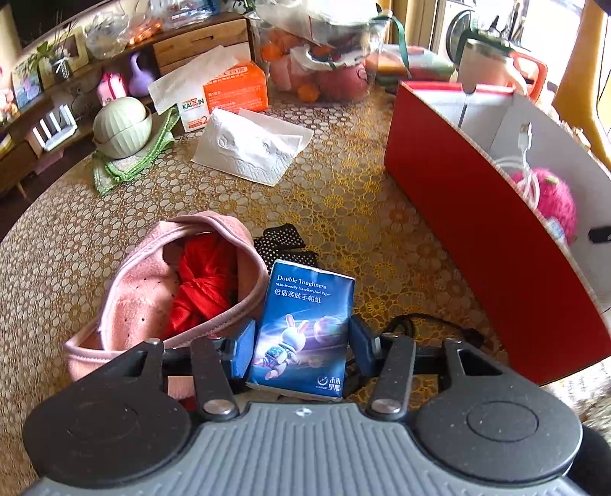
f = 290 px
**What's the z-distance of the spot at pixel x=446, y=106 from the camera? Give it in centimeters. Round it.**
around 25 cm

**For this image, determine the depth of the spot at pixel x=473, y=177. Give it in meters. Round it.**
around 0.18 m

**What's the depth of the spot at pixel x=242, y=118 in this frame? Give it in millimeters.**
around 333 mm

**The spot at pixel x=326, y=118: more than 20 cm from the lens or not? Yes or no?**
yes

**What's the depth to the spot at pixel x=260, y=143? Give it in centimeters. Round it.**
around 32 cm

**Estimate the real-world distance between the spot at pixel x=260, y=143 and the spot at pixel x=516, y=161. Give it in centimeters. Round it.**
around 35 cm

